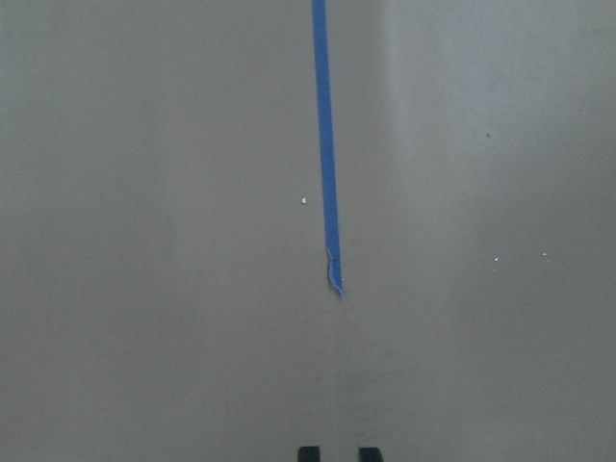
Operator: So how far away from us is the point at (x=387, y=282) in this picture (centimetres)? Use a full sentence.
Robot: The camera is separated from the point at (x=387, y=282) by 31.5 centimetres.
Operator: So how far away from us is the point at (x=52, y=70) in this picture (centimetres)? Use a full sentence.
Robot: The camera is separated from the point at (x=52, y=70) by 31.8 centimetres.
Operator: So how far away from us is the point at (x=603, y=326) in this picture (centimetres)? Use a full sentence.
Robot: The camera is separated from the point at (x=603, y=326) by 32.0 centimetres.
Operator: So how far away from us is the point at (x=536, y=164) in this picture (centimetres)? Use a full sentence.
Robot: The camera is separated from the point at (x=536, y=164) by 33.0 centimetres.
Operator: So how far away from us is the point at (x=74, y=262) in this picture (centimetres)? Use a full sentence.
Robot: The camera is separated from the point at (x=74, y=262) by 30.5 centimetres.
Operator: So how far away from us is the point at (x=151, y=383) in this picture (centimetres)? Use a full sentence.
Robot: The camera is separated from the point at (x=151, y=383) by 30.0 centimetres.
